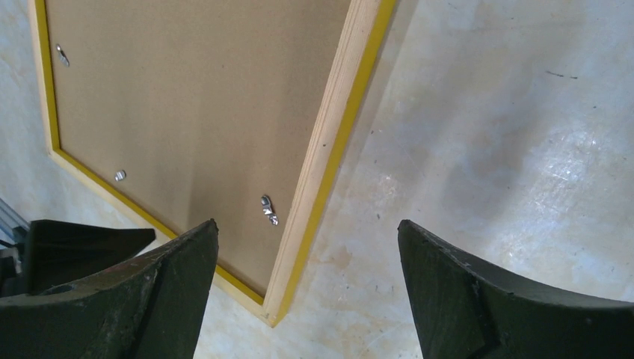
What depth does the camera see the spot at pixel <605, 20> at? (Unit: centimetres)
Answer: 13.1 cm.
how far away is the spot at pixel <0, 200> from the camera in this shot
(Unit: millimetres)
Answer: Its depth is about 550 mm.
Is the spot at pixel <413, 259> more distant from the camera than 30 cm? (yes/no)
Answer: No
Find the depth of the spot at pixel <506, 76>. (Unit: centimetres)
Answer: 15.3 cm from the camera.
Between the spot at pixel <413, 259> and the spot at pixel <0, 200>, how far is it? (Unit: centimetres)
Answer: Looks like 72.0 cm.
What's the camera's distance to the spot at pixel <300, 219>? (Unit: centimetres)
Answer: About 21.8 cm from the camera.
